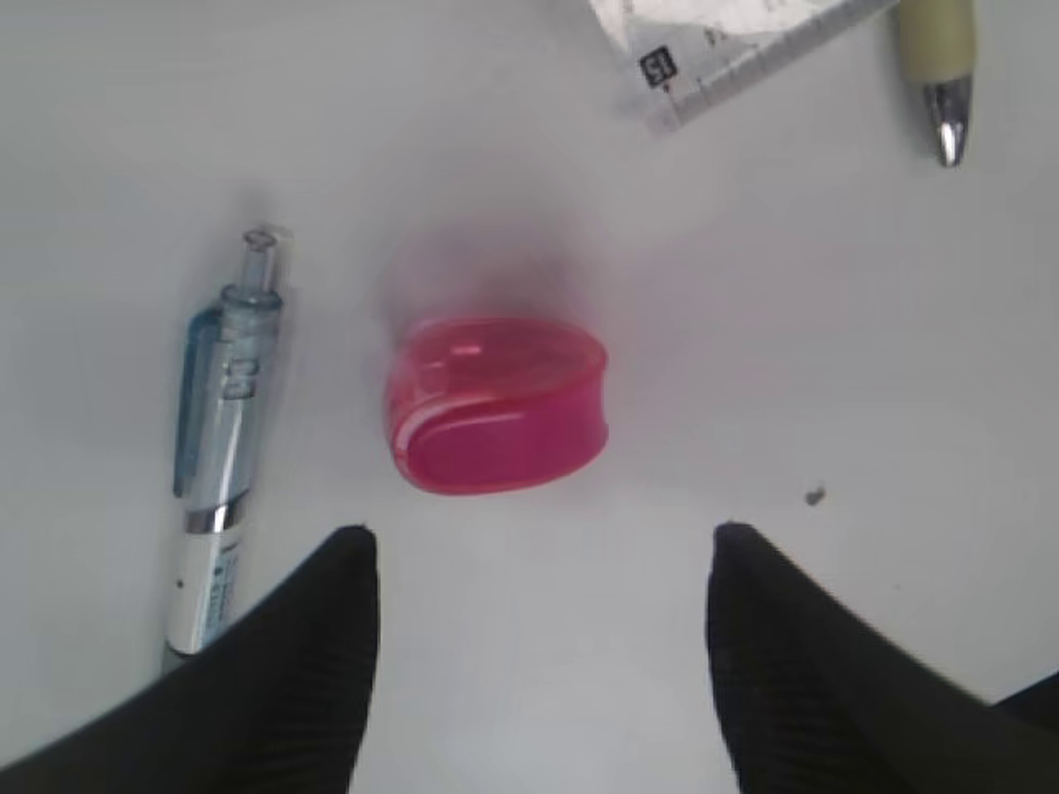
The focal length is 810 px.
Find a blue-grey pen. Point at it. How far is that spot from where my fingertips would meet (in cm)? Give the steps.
Where the fingertips would meet: at (546, 583), depth ≈ 12.0 cm
Blue-grey pen: at (229, 354), depth ≈ 15.0 cm
Forward = object depth - fingertip depth = 15.0 - 12.0 = 3.0 cm
Right of the fingertips ≈ -5.8 cm
Down from the fingertips ≈ -3.4 cm
Straight-line distance = √(forward² + right² + down²) = √(3.0² + (-5.8)² + (-3.4)²) = 7.4 cm
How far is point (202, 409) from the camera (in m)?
0.156
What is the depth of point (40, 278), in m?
0.151
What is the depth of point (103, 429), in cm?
16.5
